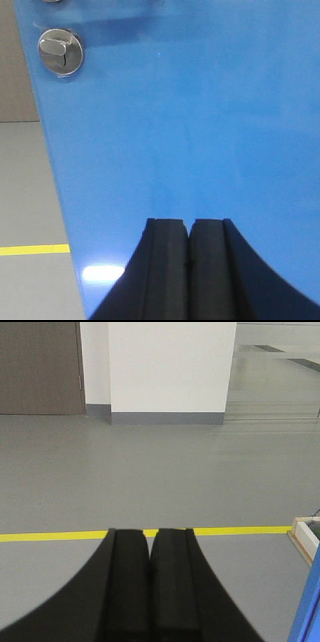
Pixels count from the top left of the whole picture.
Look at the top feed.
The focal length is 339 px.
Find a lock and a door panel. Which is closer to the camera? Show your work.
Lock: at (60, 52), depth: about 38.8 cm
Door panel: at (257, 124), depth: about 43.6 cm
Compare the depths: 38.8 < 43.6
Answer: lock
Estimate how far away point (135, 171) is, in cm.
46.8
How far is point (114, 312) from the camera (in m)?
0.072
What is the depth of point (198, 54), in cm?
39.8
